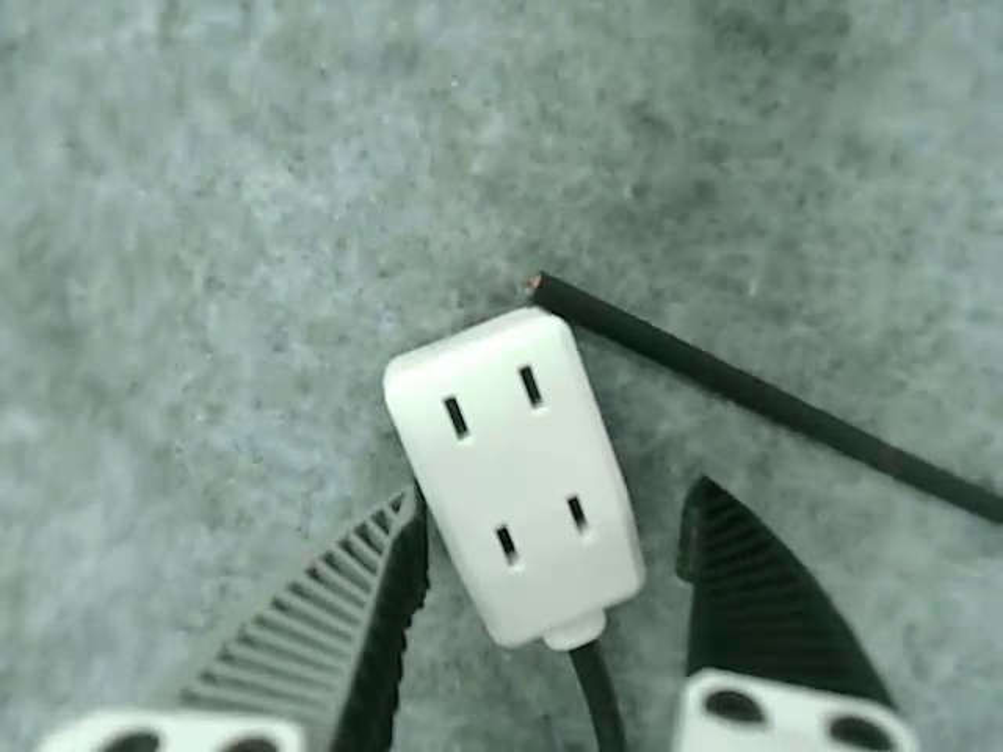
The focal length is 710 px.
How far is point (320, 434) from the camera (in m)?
0.122
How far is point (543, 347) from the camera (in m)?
0.102
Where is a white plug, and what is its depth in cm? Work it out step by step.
Location: (492, 406)
Endpoints: (437, 521), (611, 453)
Apparent size = √((611 − 437)² + (521 − 453)²) = 187 px
Physical size ≈ 2.9 cm
Distance = focal length × physical size ÷ apparent size = 710 × 2.9 ÷ 187 = 11.0 cm
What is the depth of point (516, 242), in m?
0.120
